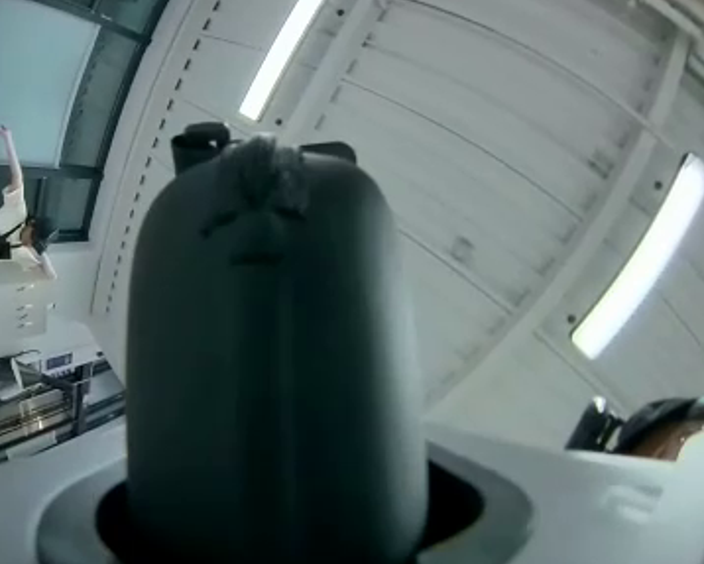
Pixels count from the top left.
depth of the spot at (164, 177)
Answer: Roughly 261.3 centimeters
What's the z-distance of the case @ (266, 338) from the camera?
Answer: Roughly 7.4 centimeters
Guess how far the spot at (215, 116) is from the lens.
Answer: Roughly 233.2 centimeters
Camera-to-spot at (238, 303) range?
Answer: Roughly 7.4 centimeters
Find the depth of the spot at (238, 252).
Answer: Roughly 7.6 centimeters
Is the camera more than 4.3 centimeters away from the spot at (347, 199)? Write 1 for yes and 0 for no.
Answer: 1
